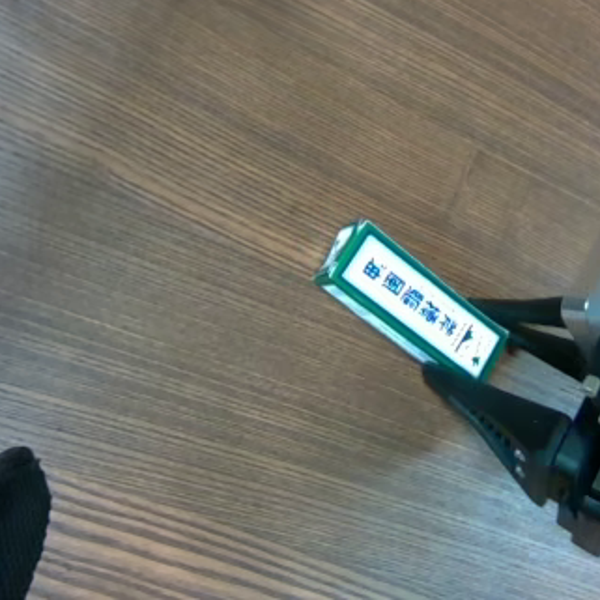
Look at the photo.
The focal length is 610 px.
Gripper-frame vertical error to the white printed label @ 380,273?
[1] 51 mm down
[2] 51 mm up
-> 1
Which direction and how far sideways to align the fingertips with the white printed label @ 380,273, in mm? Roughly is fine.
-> 13 mm to the right.
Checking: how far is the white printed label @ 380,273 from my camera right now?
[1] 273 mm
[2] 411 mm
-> 1
